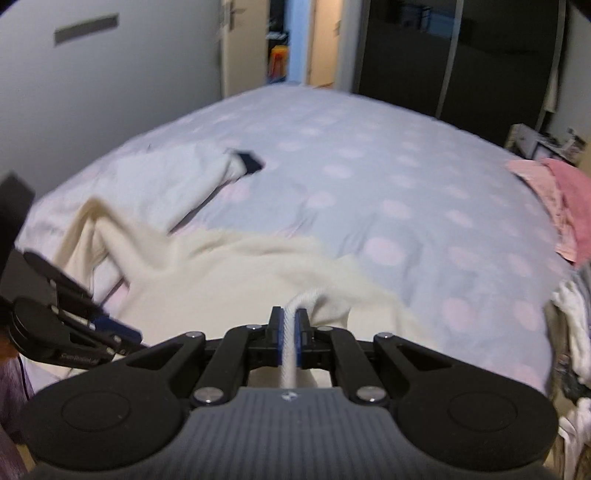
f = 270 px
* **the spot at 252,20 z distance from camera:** 175 cm.
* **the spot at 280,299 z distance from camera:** 38 cm.
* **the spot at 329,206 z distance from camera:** 55 cm.
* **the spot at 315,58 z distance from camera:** 318 cm.
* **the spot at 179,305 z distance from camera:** 36 cm.
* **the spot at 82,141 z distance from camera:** 119 cm.
